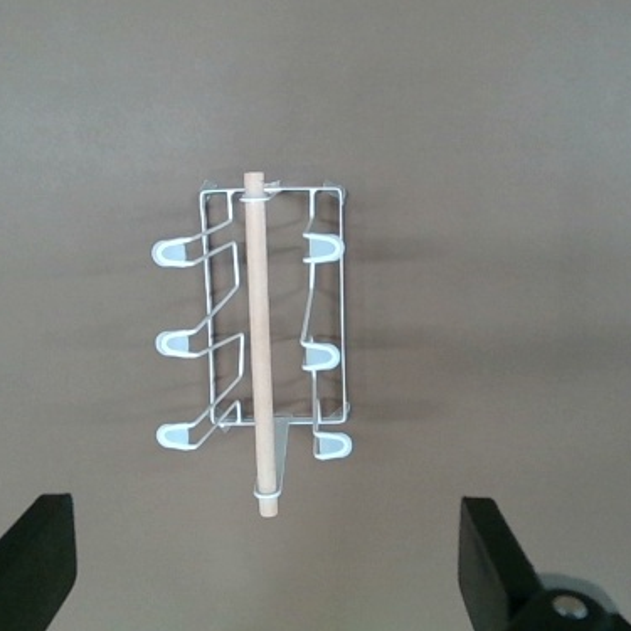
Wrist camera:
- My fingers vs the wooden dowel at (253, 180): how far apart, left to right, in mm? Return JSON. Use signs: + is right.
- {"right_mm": -27}
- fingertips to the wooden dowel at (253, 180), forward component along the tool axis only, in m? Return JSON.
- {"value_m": 0.285}
